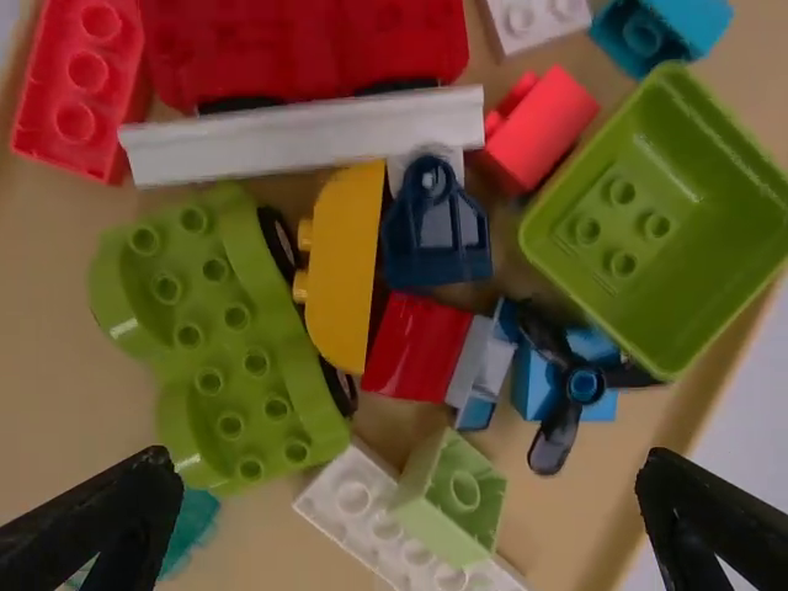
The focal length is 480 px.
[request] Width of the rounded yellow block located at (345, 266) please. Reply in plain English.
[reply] Maybe 0.8 inches.
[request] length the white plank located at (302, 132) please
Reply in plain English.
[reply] close to 3.9 inches
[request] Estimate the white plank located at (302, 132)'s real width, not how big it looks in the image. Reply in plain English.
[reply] Approximately 0.7 inches.
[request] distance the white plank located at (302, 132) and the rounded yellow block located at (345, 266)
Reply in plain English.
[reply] Somewhere around 1.6 inches.
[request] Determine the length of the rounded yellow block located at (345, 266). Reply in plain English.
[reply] It measures roughly 2.3 inches.
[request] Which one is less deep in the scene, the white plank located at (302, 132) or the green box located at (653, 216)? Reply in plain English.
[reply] The white plank is the nearer one.
